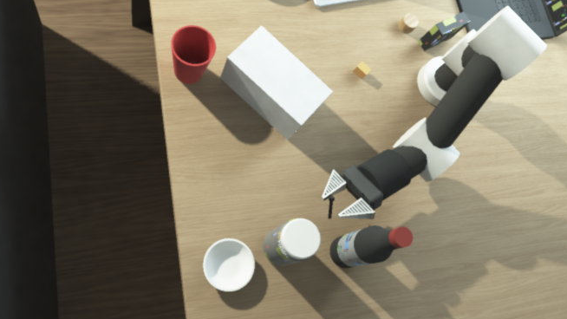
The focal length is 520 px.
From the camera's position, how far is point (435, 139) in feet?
3.00

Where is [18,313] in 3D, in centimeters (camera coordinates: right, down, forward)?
(-51.4, 29.8, 99.3)

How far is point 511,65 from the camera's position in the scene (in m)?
0.82

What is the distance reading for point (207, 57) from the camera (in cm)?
94.4

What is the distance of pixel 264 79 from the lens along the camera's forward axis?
36.40 inches

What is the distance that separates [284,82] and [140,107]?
919mm

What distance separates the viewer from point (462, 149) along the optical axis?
3.625ft

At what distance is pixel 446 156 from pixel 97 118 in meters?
1.17

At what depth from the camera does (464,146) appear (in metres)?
1.11

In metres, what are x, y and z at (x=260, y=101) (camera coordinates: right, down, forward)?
(-0.043, -0.107, 0.960)

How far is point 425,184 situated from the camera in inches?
41.68

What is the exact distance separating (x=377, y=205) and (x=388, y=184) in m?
0.04

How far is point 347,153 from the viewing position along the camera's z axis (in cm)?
103.0

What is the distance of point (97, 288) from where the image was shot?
5.035ft

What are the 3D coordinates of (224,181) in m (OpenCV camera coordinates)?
(-0.108, 0.041, 0.949)
